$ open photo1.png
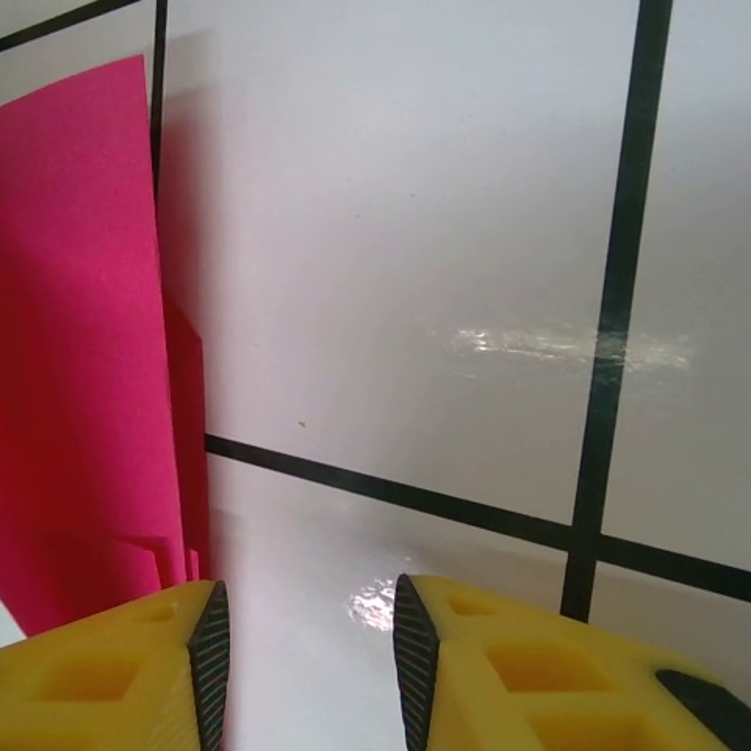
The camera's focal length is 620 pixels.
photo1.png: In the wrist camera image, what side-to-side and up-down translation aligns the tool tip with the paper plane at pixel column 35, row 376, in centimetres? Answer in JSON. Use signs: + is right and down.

{"right_cm": -6.3, "down_cm": -1.0}

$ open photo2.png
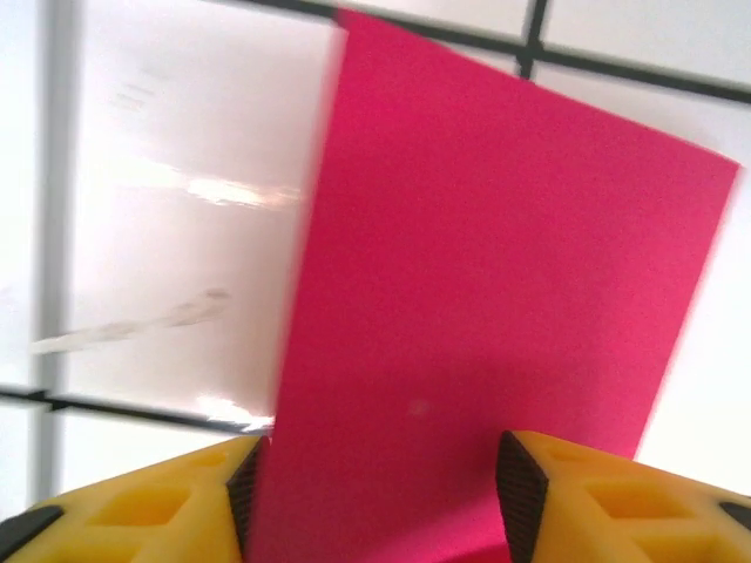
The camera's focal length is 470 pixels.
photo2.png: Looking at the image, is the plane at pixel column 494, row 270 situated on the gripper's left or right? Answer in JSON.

{"value": "right"}

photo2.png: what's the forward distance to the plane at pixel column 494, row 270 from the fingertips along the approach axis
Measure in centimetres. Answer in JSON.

{"value_cm": 2.5}

